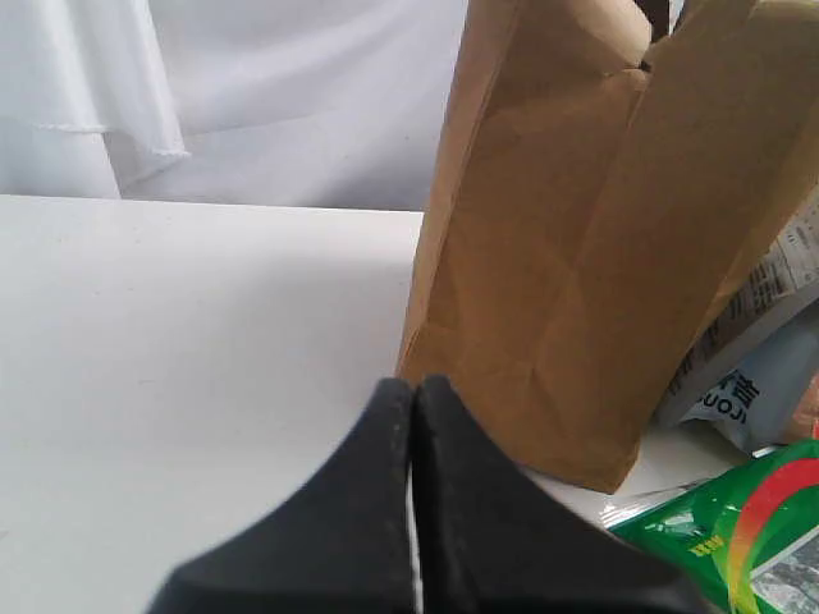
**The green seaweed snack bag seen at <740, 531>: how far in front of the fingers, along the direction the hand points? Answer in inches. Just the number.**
5.2

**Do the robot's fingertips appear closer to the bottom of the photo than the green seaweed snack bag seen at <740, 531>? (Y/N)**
N

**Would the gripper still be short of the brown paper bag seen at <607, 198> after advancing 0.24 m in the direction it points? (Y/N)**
N

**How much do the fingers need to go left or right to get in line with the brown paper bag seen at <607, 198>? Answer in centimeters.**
8.9 right

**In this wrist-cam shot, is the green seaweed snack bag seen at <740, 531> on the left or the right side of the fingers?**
right

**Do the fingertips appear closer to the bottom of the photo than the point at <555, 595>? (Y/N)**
N

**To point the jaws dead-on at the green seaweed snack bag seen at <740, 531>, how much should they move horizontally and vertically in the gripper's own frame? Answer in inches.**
6.0 right / 5.5 down

